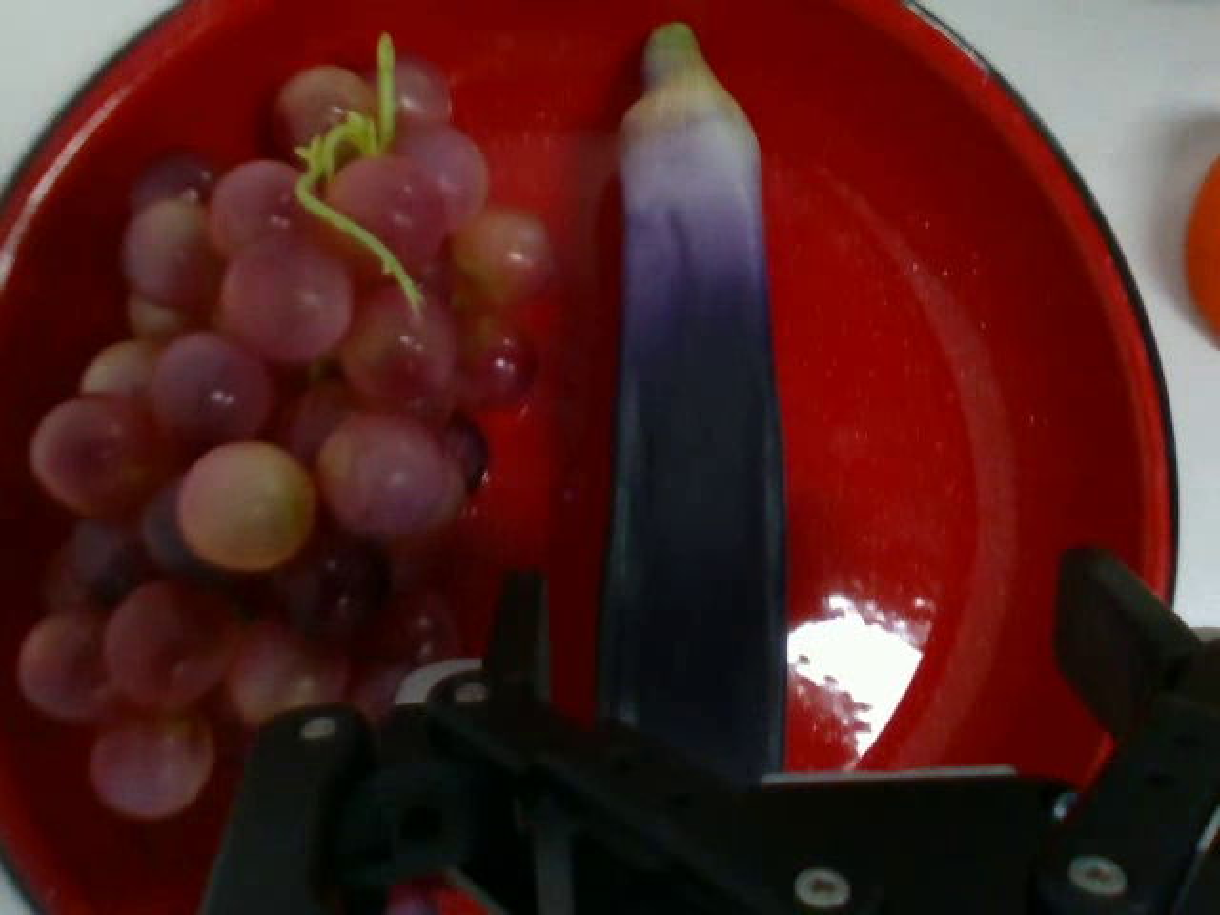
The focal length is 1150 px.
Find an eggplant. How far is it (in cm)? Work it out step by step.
Location: (691, 477)
Opposite edges: (618, 401), (776, 401)
Size in pixels = 776 − 618 = 158 px
Real size ≈ 3.0 cm
Depth = focal length × real size / size in pixels = 1150 × 3.0 / 158 = 21.8 cm
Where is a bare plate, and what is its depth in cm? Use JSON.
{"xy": [992, 384], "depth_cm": 25.7}
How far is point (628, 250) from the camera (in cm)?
22.9
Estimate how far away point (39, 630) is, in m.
0.20
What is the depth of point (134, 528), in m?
0.20
